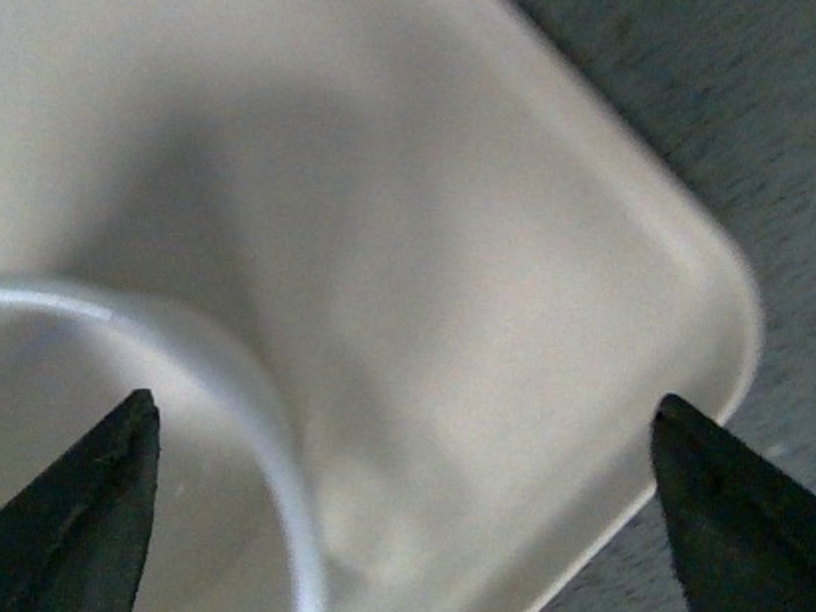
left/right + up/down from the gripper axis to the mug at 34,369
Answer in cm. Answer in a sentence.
In the tool frame, pointing the fingers straight at the mug at 34,369 calls for a shift of 8.2 cm left and 5.2 cm down.

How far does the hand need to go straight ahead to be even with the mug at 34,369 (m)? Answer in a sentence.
The axial distance from the jaws to the mug at 34,369 is 0.072 m.

